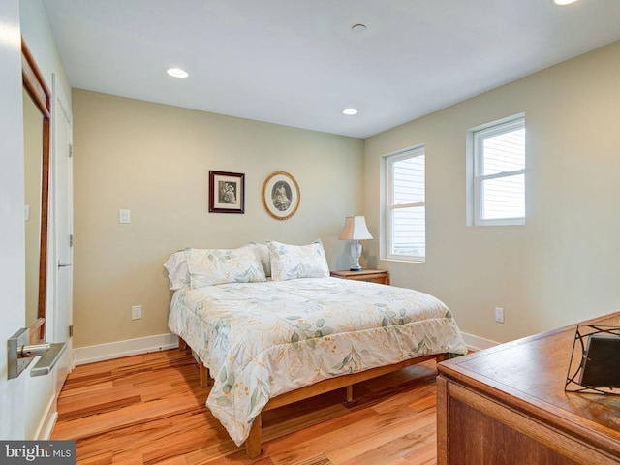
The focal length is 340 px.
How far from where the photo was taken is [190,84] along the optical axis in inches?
114

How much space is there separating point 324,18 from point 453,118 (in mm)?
1908

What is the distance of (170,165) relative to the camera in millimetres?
3354

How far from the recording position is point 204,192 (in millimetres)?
3518

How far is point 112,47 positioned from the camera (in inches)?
92.8

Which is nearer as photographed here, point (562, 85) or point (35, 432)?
point (35, 432)

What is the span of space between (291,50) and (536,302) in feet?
8.87

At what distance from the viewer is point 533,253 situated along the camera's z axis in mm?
2762

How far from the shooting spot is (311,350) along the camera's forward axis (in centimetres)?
187

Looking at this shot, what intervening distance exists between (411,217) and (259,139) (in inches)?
78.1

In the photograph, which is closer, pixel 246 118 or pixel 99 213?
pixel 99 213

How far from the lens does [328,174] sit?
4328 mm

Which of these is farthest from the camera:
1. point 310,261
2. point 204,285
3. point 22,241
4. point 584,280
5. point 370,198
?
point 370,198

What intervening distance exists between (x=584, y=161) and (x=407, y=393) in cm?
209

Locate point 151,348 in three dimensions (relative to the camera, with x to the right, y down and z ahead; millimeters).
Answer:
(-1508, 1102, 3246)

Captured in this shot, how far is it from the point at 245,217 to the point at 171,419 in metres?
2.14

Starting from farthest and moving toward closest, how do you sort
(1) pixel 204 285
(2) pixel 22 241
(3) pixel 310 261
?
(3) pixel 310 261 > (1) pixel 204 285 > (2) pixel 22 241

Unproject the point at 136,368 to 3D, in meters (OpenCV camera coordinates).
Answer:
(-1.44, 1.13, 2.83)

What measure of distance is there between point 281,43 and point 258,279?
6.69 feet

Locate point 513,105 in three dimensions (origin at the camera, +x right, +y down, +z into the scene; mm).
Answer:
(1720, -1074, 2875)

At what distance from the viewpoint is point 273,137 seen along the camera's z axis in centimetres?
394

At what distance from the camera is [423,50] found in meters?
2.40

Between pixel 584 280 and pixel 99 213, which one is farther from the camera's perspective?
pixel 99 213
